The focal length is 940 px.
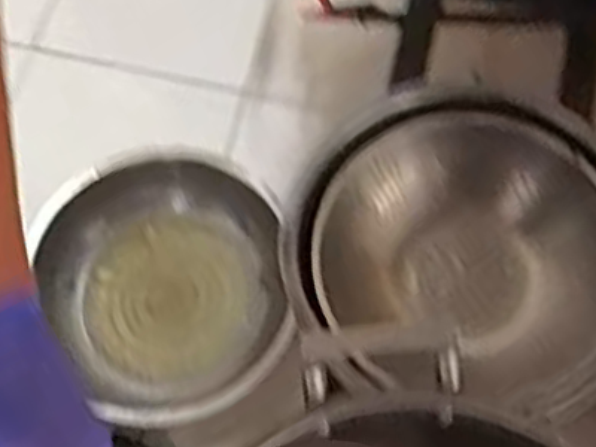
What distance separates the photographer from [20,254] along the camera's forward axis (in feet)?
1.72

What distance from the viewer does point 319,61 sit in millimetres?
1518

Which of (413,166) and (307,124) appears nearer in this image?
(413,166)

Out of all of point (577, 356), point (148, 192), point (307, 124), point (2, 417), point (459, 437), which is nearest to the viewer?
point (2, 417)

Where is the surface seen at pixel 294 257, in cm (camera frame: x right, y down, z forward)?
(-0.4, 3.8, 106.5)

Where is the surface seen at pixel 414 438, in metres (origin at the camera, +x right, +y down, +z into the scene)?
(0.102, 0.188, 0.831)

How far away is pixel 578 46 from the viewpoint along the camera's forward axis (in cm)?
123.1

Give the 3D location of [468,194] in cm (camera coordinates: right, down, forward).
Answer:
(19.9, -3.4, 110.0)

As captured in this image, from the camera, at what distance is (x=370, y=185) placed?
110.8 centimetres

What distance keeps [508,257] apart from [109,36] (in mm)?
794

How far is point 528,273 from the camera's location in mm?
1113

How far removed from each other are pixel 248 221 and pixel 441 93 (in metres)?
0.37

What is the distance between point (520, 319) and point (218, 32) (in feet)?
2.41

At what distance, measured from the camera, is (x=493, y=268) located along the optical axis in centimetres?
113.3

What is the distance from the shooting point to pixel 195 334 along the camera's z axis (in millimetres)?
1394

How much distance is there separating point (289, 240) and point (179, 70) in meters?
0.58

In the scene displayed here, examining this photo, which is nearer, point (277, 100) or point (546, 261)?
point (546, 261)

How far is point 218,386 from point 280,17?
2.014 ft

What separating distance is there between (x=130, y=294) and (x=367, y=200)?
1.558ft

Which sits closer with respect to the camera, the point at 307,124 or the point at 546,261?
the point at 546,261

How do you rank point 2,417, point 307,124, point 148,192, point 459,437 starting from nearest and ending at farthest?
point 2,417 < point 459,437 < point 148,192 < point 307,124

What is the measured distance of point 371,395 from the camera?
75.8 cm

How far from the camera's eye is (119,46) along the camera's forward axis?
1.55 metres
